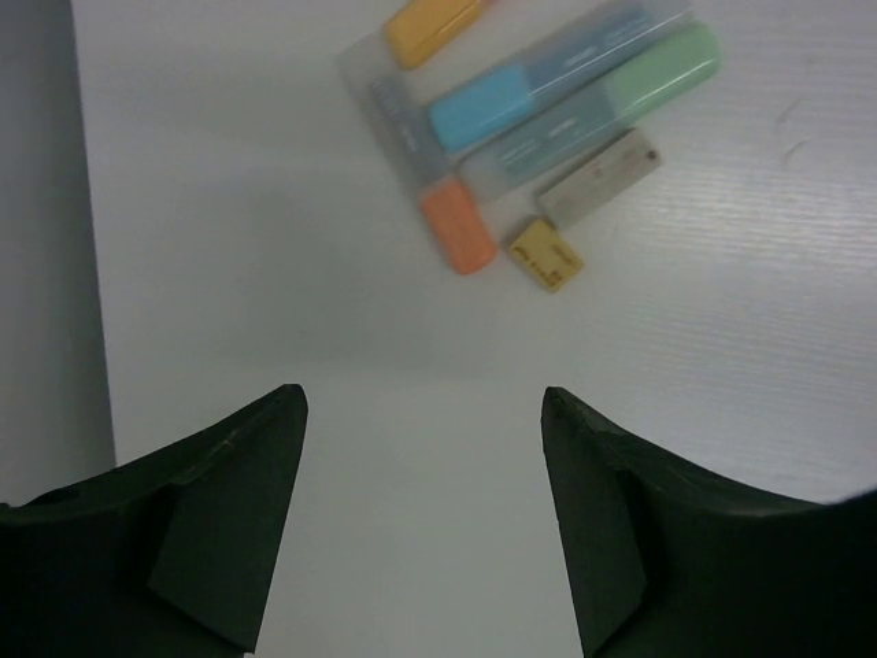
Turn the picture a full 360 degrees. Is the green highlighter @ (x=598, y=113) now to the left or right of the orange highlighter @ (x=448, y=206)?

right

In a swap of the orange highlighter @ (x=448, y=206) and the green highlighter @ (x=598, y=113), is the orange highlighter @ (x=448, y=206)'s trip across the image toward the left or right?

right

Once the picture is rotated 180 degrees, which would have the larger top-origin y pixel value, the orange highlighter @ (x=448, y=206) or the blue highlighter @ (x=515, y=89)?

the blue highlighter

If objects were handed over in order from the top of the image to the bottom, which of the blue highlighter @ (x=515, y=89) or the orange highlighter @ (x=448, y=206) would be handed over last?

the orange highlighter

